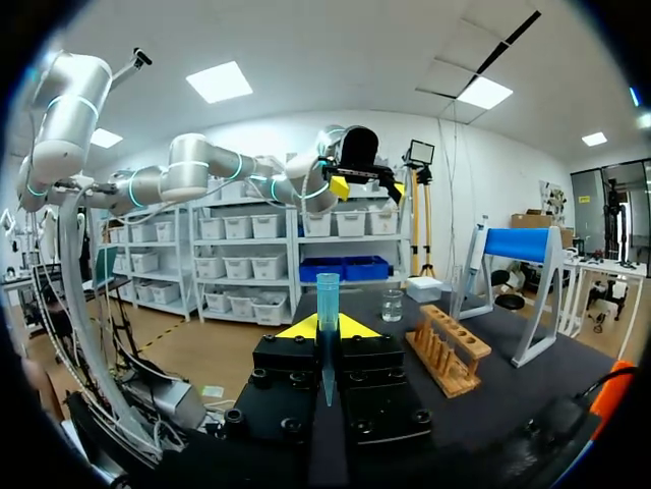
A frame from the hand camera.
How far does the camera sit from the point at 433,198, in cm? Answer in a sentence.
From the lens, the point at 433,198 is about 255.2 centimetres away.
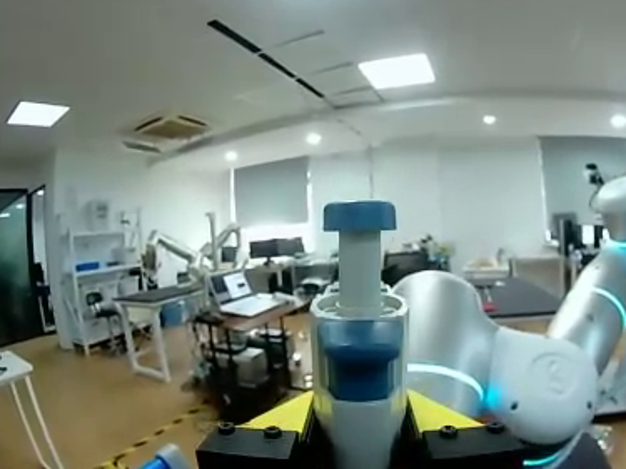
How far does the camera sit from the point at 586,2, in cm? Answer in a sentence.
From the lens, the point at 586,2 is about 137.8 centimetres away.
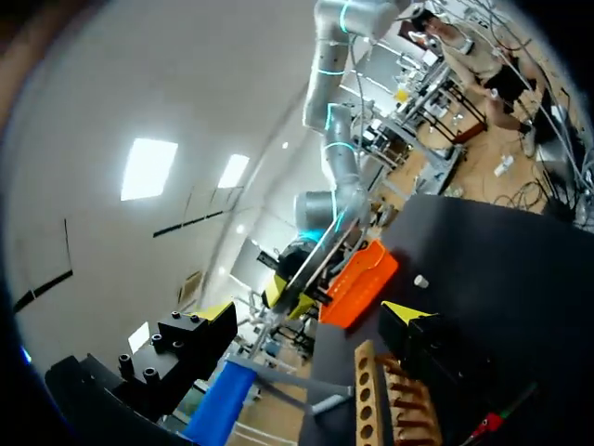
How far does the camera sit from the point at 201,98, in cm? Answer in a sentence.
From the lens, the point at 201,98 is about 145.4 centimetres away.
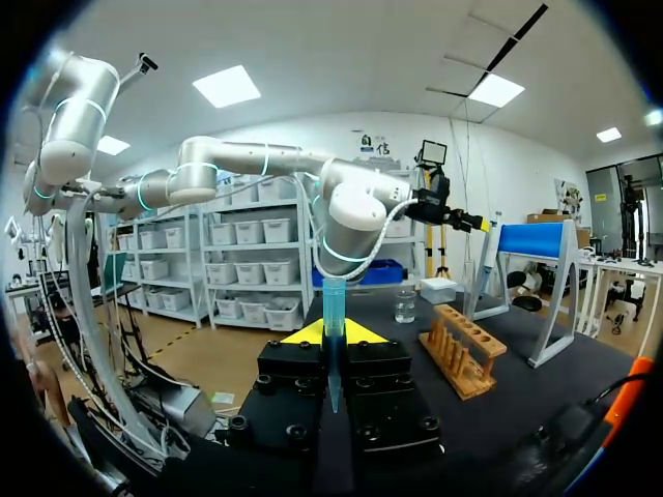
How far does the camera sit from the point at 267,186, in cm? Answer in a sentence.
From the lens, the point at 267,186 is about 207.1 centimetres away.
